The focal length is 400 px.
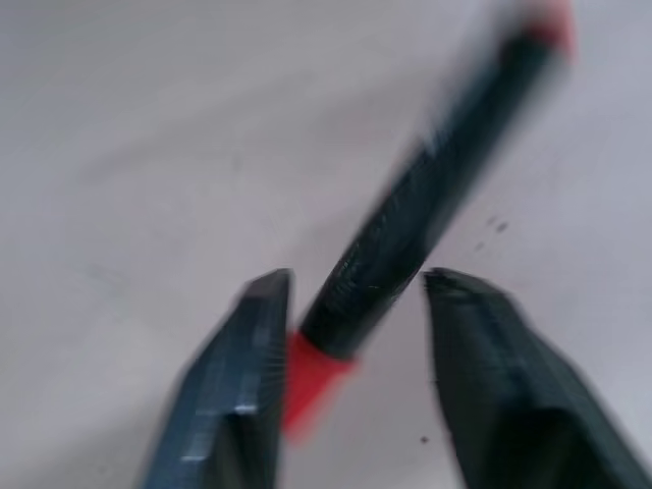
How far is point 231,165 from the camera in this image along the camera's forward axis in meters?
0.15

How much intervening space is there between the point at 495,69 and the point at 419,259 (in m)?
0.05

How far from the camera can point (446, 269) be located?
0.324ft

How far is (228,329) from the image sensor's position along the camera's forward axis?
7.1 centimetres

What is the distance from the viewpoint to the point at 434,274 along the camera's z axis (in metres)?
0.09

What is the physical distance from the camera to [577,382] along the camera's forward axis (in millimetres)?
63

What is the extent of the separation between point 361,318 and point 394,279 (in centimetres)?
1.3

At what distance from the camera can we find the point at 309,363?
10.4 cm

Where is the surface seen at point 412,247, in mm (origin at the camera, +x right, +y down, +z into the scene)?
(21, 1, 94)

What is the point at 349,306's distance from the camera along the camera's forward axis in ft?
0.32

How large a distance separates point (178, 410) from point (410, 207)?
6.3 centimetres

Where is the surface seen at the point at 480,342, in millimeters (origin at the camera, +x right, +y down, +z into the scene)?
(27, 16, 67)

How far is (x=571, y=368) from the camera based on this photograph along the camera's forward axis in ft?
0.21

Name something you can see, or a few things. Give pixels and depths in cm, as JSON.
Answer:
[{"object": "marker", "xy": [409, 234], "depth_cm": 9.3}]

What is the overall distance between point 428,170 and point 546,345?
45 millimetres
